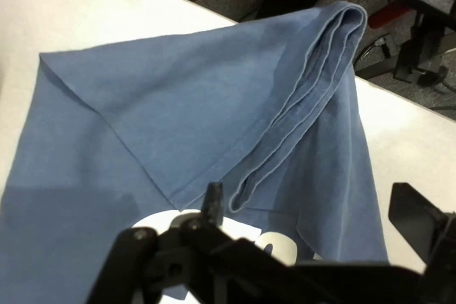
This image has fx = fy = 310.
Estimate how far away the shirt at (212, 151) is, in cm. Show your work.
Real size ≈ 34.8 cm
Endpoints: (6, 180), (363, 131)
Apparent size = √((363 − 6)² + (180 − 131)²) = 360 px
Distance = focal length × real size ÷ apparent size = 310 × 34.8 ÷ 360 = 30.0 cm
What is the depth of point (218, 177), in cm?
30.3
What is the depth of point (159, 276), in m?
0.11
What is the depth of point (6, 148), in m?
0.29
